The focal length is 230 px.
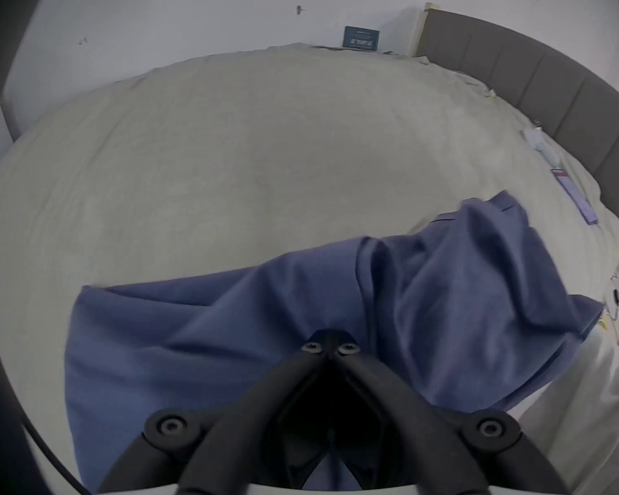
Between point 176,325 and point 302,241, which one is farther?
point 302,241

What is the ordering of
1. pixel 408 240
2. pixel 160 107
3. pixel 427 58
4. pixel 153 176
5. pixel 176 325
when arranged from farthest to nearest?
pixel 427 58
pixel 160 107
pixel 153 176
pixel 408 240
pixel 176 325

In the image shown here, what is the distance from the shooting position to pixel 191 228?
18.2 centimetres

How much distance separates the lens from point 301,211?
0.200 m

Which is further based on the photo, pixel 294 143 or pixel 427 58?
pixel 427 58

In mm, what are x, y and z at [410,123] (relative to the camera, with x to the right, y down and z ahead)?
(159, -198, 311)

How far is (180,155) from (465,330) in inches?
12.87

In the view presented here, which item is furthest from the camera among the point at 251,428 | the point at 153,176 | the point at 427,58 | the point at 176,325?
the point at 427,58

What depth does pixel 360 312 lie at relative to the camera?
138 mm

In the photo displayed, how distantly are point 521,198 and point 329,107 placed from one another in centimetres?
33.3

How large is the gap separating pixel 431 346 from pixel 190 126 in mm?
367

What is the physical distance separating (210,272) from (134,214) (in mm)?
112

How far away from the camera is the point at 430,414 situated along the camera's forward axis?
4.8 centimetres

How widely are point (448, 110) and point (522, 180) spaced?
213 millimetres

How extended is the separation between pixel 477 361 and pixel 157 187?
0.324 meters

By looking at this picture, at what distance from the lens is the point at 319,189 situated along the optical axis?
0.216 m

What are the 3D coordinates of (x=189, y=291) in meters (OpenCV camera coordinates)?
(-0.084, 0.031, 0.148)

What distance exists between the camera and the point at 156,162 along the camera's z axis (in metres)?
0.226

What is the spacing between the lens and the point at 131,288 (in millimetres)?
144

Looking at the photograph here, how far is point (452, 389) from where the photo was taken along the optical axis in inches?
4.72

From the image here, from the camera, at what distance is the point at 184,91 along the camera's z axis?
0.356 metres

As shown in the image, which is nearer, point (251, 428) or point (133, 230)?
point (251, 428)

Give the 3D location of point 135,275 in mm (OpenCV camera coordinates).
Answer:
(-142, 25, 155)
